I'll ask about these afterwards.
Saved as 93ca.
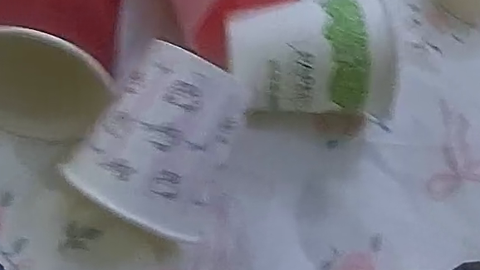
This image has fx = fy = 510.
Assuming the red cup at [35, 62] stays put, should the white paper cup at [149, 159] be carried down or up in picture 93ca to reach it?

up

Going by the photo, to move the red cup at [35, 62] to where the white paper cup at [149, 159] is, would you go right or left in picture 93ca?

right

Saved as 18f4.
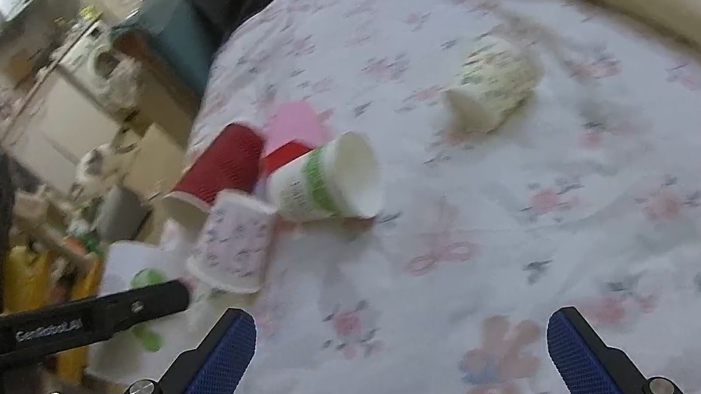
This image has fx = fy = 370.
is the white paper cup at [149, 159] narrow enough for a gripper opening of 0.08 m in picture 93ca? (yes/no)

yes

